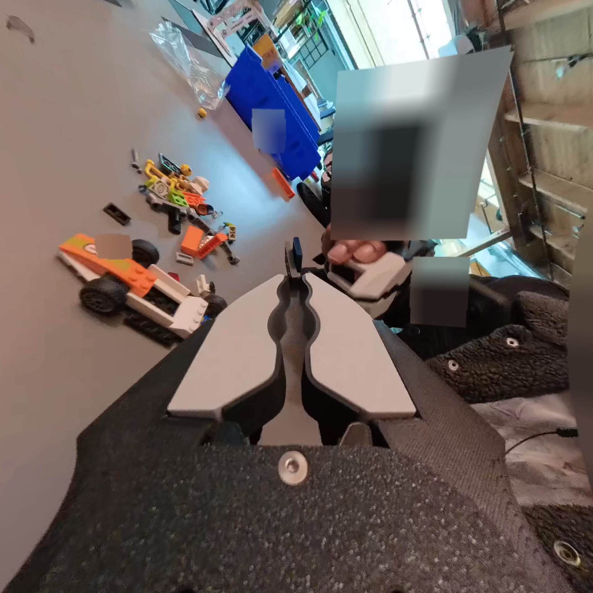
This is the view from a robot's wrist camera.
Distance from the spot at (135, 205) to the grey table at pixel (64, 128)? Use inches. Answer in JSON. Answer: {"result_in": 2.6}
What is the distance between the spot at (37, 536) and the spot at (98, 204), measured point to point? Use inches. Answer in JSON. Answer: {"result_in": 7.3}
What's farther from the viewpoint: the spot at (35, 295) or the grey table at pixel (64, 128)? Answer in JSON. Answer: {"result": "grey table at pixel (64, 128)"}
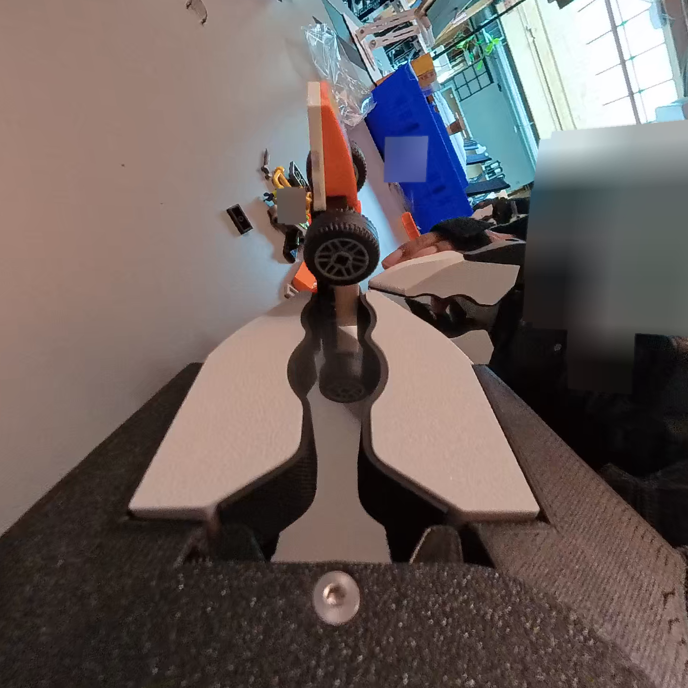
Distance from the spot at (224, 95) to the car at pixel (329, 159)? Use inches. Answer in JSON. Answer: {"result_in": 8.5}
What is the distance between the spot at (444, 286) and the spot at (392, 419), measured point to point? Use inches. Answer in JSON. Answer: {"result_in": 6.5}
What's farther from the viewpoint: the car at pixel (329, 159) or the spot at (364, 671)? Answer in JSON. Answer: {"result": "car at pixel (329, 159)"}
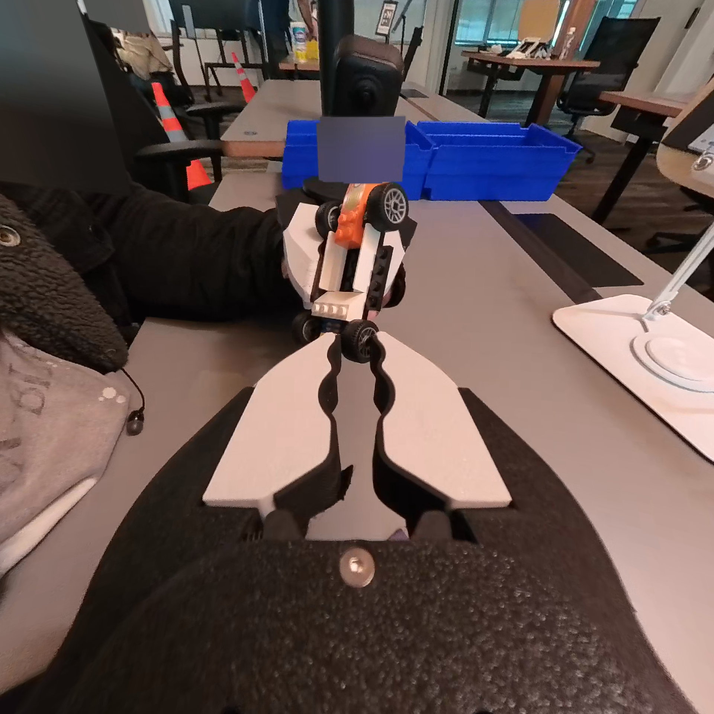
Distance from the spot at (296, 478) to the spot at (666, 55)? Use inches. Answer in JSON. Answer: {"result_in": 238.6}
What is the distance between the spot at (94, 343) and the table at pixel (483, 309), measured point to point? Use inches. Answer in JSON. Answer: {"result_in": 16.5}
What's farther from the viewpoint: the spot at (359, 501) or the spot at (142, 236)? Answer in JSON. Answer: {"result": "spot at (142, 236)"}
